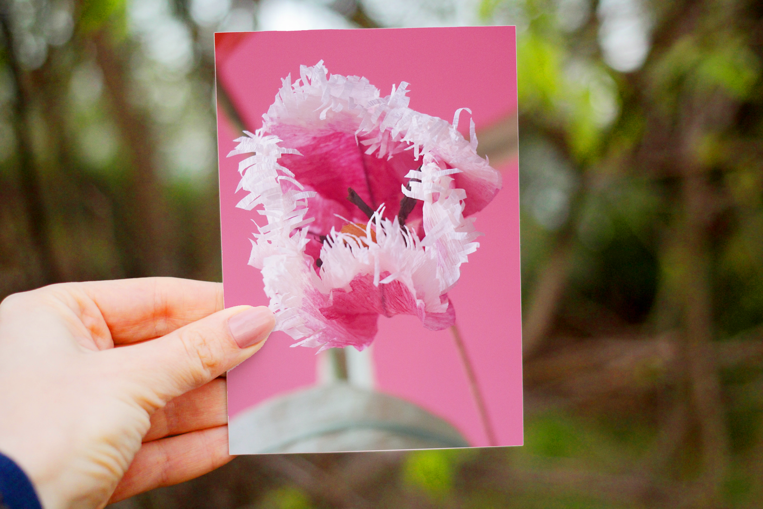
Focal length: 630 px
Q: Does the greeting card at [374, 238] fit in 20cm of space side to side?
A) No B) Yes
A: B) Yes
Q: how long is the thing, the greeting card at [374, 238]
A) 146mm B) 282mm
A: A) 146mm
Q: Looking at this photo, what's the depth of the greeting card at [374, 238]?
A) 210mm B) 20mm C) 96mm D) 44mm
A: A) 210mm
